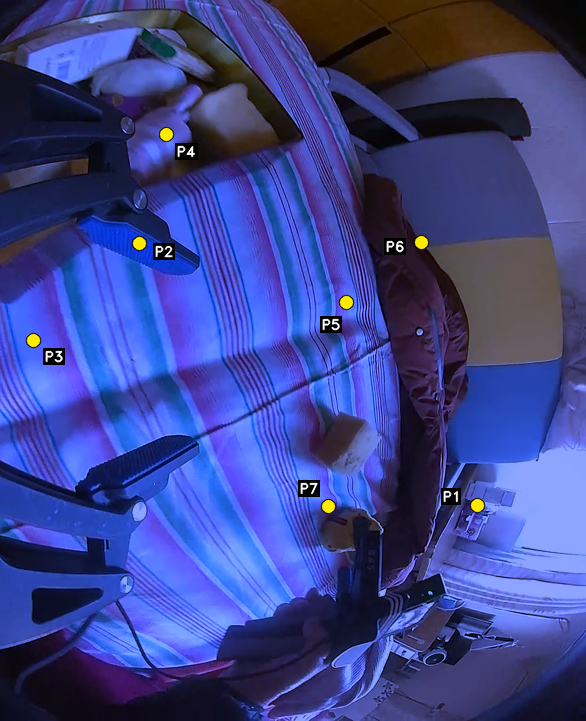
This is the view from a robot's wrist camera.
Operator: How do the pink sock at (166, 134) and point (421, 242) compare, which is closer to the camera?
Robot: the pink sock at (166, 134)
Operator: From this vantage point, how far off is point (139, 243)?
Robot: 3.2 inches
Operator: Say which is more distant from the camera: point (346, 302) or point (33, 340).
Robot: point (346, 302)
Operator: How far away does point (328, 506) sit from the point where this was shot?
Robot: 12.0 inches
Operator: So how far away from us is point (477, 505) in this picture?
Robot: 33.9 inches
